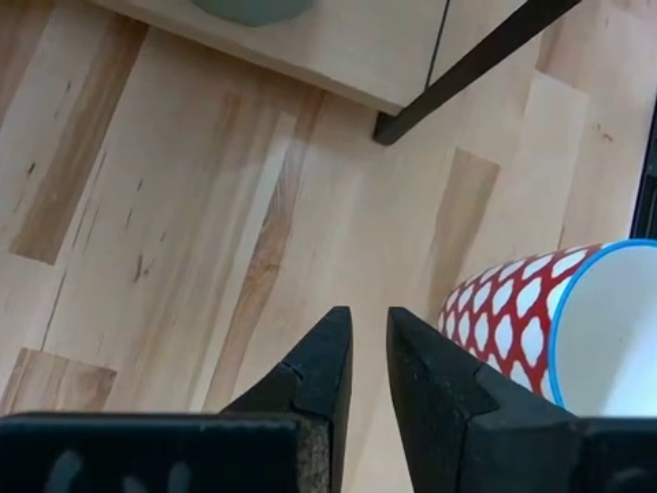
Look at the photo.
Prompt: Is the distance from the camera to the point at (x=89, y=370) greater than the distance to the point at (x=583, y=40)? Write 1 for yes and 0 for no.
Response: 0

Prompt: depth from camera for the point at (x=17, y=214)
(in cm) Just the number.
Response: 21.0

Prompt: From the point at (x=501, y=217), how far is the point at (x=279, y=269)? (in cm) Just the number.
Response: 13.8

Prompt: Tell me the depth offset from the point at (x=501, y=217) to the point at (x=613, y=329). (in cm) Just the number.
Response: -6.4

